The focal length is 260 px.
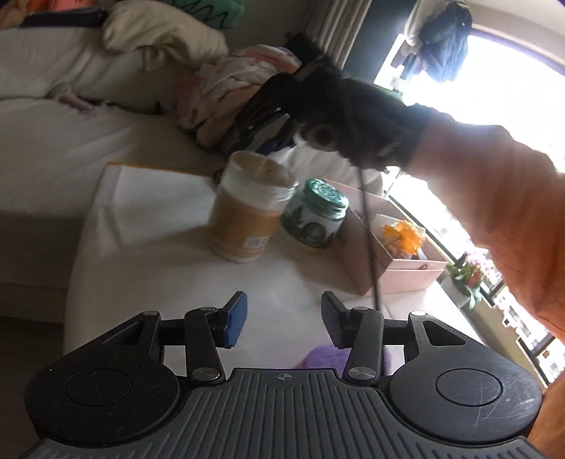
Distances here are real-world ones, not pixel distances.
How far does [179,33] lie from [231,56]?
0.740 feet

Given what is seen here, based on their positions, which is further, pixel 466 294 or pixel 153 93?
pixel 466 294

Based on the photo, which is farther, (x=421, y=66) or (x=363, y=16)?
(x=421, y=66)

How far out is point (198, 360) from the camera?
0.218 ft

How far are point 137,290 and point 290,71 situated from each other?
2.079 feet

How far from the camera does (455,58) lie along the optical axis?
4.701 feet

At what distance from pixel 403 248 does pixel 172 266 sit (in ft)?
1.093

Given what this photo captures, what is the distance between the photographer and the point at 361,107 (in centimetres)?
23.7

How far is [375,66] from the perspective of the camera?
37.50 inches

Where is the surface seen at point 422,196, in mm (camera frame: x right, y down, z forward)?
(1364, -363, 2334)

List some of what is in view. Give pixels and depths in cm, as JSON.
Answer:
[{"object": "tan jar", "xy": [247, 212], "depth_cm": 25.0}, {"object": "green-lidded jar", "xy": [317, 215], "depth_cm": 33.0}]

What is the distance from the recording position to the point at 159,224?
0.898 feet

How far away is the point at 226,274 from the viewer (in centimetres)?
26.4

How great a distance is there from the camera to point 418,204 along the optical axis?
235.4cm

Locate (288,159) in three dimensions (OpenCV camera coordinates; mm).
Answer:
(9, -132, 457)

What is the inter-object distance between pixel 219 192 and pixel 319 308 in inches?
6.43

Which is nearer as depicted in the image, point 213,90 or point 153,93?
point 213,90

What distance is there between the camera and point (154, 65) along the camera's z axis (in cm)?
67.3
